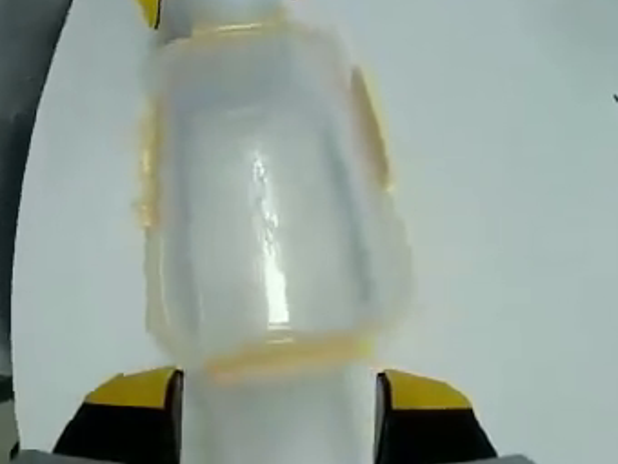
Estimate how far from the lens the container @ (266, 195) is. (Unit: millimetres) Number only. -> 241
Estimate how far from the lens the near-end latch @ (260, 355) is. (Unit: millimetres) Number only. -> 207
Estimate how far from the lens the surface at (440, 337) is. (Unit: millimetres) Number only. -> 219
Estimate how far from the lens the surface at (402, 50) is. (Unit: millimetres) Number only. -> 299
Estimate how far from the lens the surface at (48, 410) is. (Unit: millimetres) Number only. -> 177
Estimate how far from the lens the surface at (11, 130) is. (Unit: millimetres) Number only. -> 252
